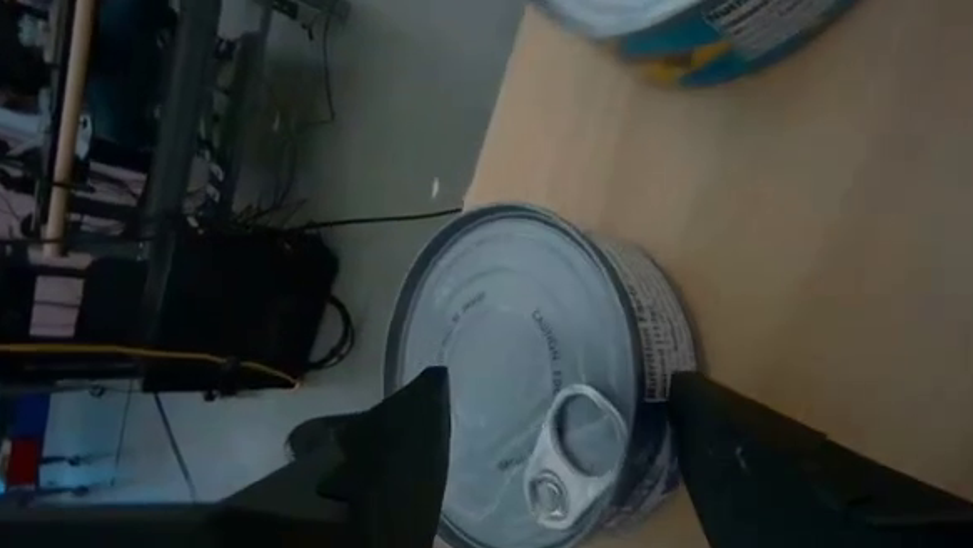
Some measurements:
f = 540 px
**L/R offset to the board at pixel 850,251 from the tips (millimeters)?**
Approximately 55 millimeters right.

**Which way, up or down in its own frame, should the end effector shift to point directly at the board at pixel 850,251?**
It's up.

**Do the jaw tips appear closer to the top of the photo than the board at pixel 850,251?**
No.

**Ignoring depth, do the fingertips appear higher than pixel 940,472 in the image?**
Yes.

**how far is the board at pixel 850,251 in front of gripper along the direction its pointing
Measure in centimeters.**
0.6 centimeters forward.

